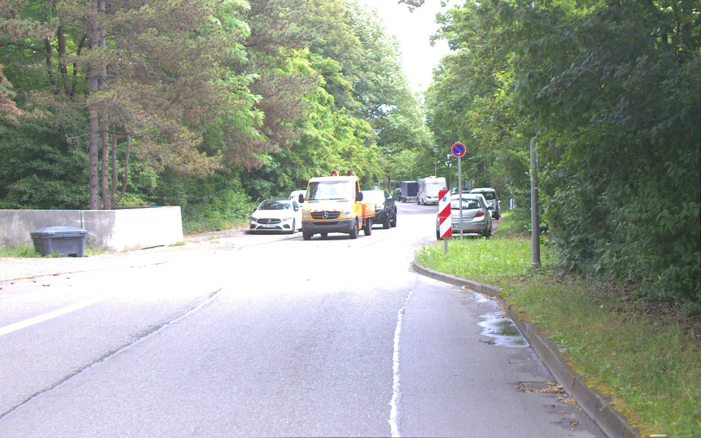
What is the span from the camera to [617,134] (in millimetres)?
12570

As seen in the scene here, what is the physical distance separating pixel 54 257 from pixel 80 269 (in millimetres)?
2908

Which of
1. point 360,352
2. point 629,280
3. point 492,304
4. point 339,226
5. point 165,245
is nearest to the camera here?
point 360,352

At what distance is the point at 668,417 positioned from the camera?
7271 mm

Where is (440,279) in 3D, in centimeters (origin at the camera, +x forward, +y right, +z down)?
(2277, 168, 117)

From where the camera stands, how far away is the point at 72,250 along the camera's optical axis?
2833 centimetres

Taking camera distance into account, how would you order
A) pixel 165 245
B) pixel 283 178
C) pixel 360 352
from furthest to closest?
1. pixel 283 178
2. pixel 165 245
3. pixel 360 352

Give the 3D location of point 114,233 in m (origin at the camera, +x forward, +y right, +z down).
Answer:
(29.93, -5.60, 0.45)

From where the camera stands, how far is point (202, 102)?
37.7 metres

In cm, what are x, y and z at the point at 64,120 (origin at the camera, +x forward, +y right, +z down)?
(4222, -958, -314)

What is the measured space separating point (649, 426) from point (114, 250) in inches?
931

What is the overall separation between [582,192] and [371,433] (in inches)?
403

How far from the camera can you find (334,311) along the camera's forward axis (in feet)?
53.1

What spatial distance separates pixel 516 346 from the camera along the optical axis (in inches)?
495

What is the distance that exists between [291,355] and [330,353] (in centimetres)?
45

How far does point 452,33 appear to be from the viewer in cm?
3893

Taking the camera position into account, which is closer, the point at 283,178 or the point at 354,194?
the point at 354,194

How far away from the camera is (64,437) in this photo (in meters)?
7.97

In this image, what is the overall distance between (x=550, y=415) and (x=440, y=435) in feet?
3.87

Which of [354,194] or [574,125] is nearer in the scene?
[574,125]

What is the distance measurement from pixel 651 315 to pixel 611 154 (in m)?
2.29

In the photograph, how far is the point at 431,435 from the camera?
810cm

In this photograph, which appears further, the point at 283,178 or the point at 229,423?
the point at 283,178
